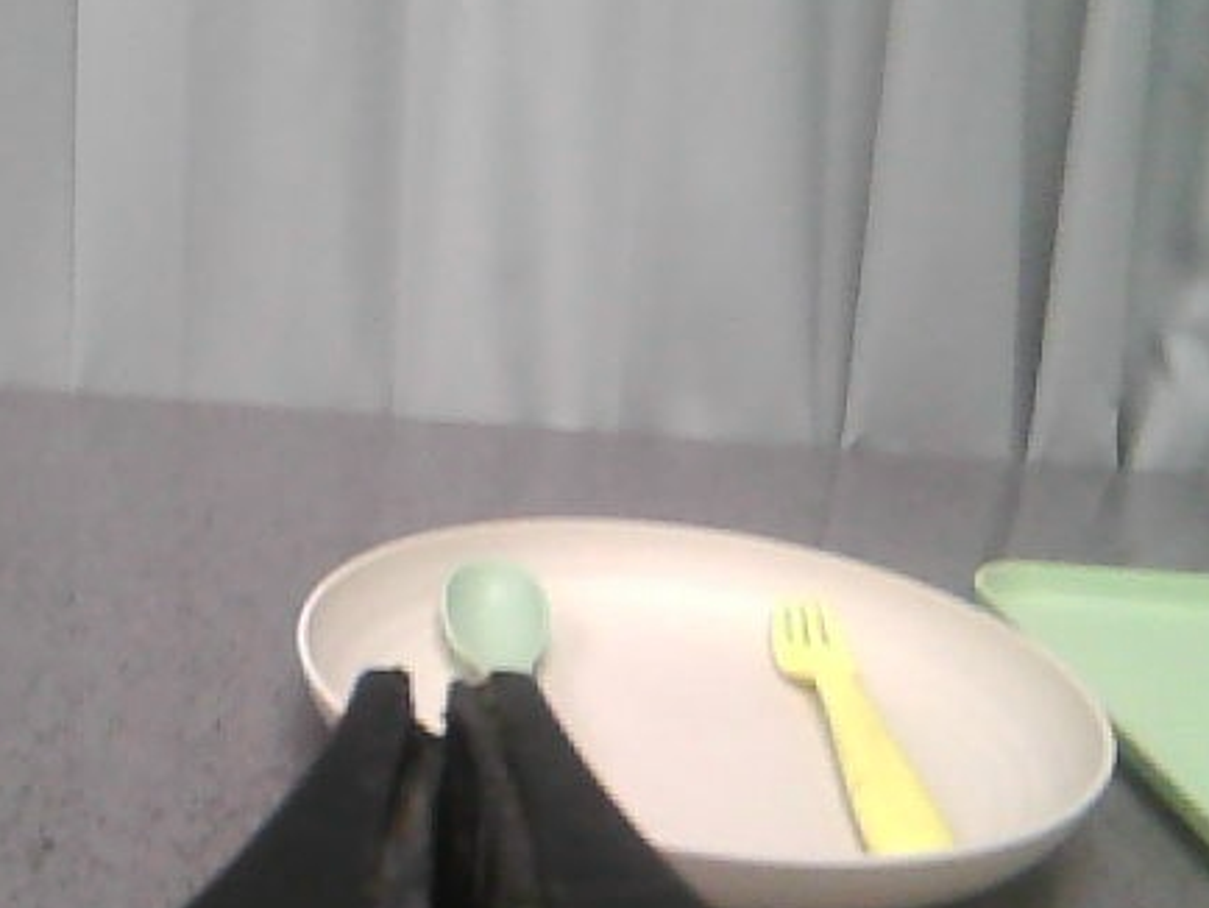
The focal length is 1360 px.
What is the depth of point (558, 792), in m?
0.099
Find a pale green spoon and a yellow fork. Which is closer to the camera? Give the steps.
Pale green spoon: at (497, 616), depth ≈ 44.0 cm
Yellow fork: at (856, 736), depth ≈ 38.7 cm
Comparison: 38.7 < 44.0
Closer: yellow fork
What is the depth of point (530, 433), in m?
0.775
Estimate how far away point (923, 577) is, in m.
0.572
